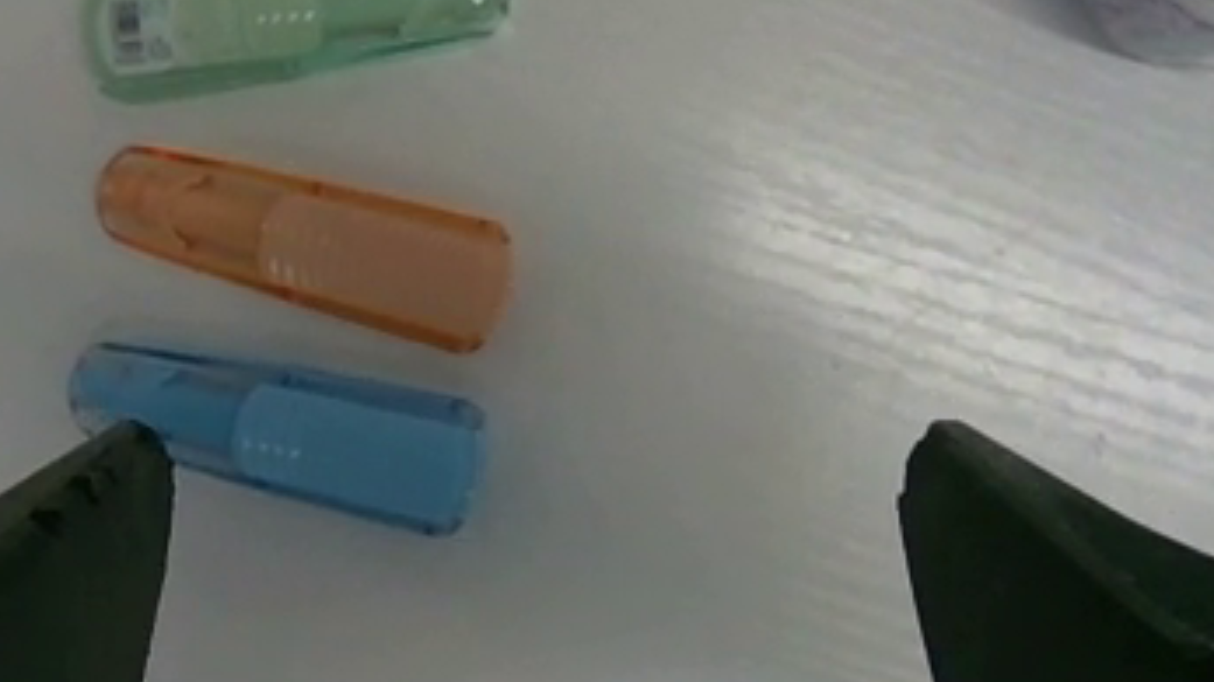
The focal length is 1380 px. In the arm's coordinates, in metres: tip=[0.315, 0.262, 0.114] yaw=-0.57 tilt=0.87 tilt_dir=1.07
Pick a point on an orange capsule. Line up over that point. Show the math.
Orange capsule: pixel (407, 267)
Spot straight below the gripper: (595, 376)
Offset right in the picture ≈ -0.035 m
Offset up in the picture ≈ 0.021 m
Picture right, in the arm's axes = (cos(yaw), sin(yaw)) = (cos(-0.57), sin(-0.57)) = (0.842, -0.540)
Picture up, in the arm's axes = (-sin(yaw), cos(yaw)) = (0.540, 0.842)
Move = offset right × picture right + offset up × picture up = -0.035 × (0.842, -0.540) + 0.021 × (0.540, 0.842) = (-0.018, 0.037) m
New position = tip + move = (0.315, 0.262) + (-0.018, 0.037) = (0.297, 0.299) m
Length of the move = √((-0.018)² + 0.037²) = 0.041 m
Already lined up (within 0.02 m)? 0.041 ≥ 0.02, so no
